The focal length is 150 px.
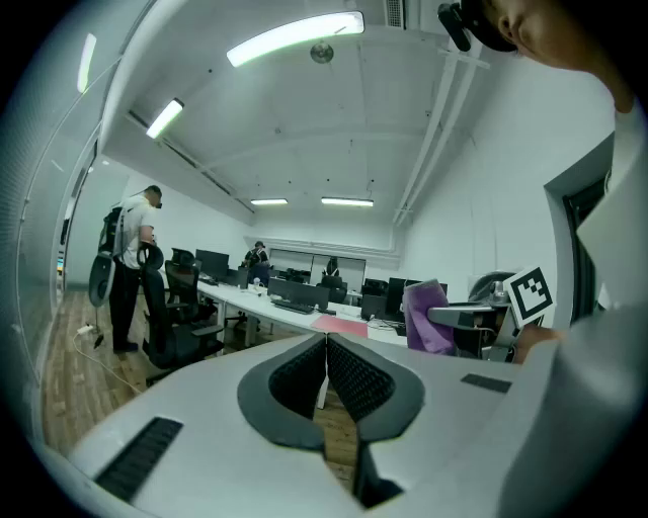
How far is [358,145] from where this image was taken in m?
2.357

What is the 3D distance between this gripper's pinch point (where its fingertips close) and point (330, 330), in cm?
107.0

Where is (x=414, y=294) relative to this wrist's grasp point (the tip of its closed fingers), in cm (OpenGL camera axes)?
(14.3, -1.0, -12.6)

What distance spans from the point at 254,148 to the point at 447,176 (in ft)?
11.413

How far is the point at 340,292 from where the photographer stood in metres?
2.326

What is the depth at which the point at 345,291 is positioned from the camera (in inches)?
91.62

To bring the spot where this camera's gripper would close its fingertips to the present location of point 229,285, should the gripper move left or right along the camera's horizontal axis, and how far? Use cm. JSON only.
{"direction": "left", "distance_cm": 144.7}

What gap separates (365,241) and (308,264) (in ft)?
6.836

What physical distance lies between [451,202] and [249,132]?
12.006 ft

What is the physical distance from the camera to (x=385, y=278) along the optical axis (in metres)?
4.432

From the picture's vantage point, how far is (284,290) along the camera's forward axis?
1.800m

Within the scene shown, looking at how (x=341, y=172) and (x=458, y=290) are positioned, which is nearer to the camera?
(x=458, y=290)

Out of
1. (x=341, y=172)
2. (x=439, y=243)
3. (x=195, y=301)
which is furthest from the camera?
(x=341, y=172)

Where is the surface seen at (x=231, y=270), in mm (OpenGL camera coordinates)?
(-1408, -189, -2059)

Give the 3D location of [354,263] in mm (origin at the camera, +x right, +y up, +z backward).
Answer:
(930, -181, -4872)

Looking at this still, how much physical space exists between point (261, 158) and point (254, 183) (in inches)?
47.31

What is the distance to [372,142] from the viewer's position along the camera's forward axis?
222.5 centimetres

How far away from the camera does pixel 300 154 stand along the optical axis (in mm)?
2796

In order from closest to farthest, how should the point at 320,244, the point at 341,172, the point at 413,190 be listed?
the point at 413,190, the point at 341,172, the point at 320,244

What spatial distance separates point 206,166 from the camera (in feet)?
9.985

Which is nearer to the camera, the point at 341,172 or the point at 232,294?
the point at 232,294

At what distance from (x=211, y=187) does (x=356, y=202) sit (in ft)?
13.798

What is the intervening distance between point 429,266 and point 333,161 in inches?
108.27

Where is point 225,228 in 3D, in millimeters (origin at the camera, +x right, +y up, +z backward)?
(-3260, 968, -4383)

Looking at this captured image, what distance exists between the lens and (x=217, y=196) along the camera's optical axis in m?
3.941

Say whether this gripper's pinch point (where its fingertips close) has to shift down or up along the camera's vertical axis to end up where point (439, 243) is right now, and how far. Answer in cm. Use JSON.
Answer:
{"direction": "up", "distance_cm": 27.6}

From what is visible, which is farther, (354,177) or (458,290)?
(354,177)
